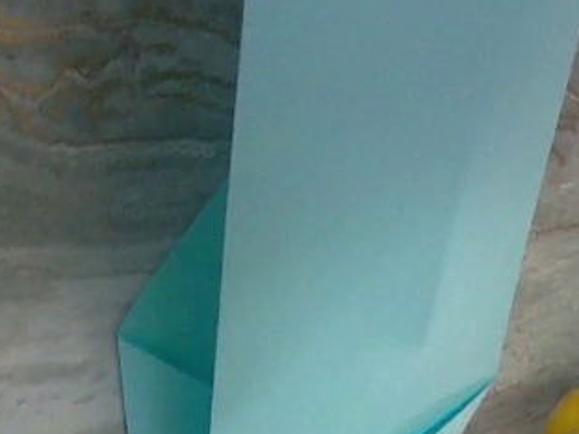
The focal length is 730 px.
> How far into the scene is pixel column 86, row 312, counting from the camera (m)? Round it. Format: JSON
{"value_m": 0.12}
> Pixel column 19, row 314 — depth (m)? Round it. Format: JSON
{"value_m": 0.11}
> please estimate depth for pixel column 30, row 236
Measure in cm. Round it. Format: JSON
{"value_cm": 11}
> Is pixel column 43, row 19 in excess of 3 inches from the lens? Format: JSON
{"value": true}
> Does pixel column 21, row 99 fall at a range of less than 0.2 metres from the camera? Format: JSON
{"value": true}
